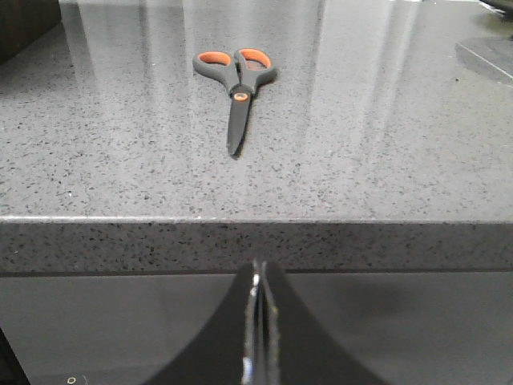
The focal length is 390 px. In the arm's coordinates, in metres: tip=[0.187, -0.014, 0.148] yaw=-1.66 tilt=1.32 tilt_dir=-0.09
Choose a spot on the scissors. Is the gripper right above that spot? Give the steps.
Scissors: at (234, 80)
Where the gripper would land: (259, 374)
Offset right in the image ≈ -0.018 m
Offset up in the image ≈ 0.257 m
Image right, in the arm's axes = (cos(yaw), sin(yaw)) = (cos(-1.66), sin(-1.66)) = (-0.089, -0.996)
Image up, in the arm's axes = (-sin(yaw), cos(yaw)) = (0.996, -0.089)
Move = offset right × image right + offset up × image up = -0.018 × (-0.089, -0.996) + 0.257 × (0.996, -0.089) = (0.258, -0.005) m
New position = tip + move = (0.187, -0.014) + (0.258, -0.005) = (0.445, -0.019) m
Distance to move = √(0.258² + (-0.005)²) = 0.258 m
Lined up (within 0.02 m)? 0.258 ≥ 0.02, so no
